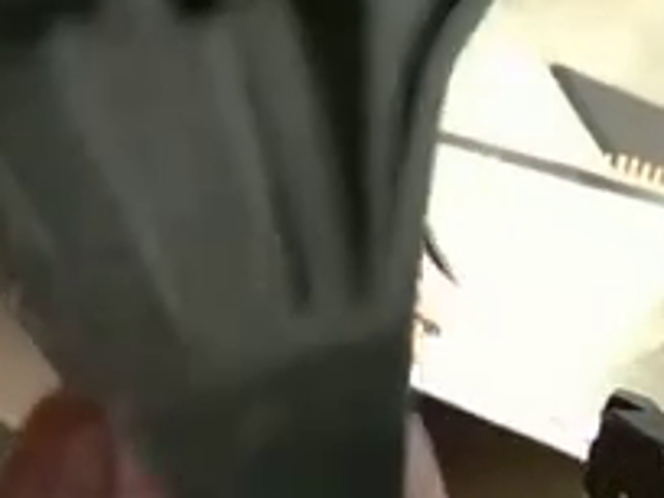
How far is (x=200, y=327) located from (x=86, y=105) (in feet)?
0.069

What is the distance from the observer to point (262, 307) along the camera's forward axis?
89 mm

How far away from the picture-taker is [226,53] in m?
0.081

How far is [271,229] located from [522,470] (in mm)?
137

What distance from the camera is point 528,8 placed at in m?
3.636

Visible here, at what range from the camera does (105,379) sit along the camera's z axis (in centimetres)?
8.8

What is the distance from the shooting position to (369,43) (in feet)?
0.274

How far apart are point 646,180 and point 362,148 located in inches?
130.68

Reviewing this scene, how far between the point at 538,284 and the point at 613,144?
0.934 metres

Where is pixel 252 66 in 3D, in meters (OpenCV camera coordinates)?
(-0.006, -0.014, 0.082)

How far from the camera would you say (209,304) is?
0.087 m

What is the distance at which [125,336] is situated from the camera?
3.37 inches

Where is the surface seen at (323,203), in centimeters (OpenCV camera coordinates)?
(-0.1, -0.4, 8.8)

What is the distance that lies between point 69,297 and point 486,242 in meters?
2.415

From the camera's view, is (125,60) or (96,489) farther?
(96,489)

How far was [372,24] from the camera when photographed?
3.26 inches

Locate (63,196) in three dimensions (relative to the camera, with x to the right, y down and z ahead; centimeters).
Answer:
(-2.1, -0.4, 8.0)

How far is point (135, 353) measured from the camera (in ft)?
0.284
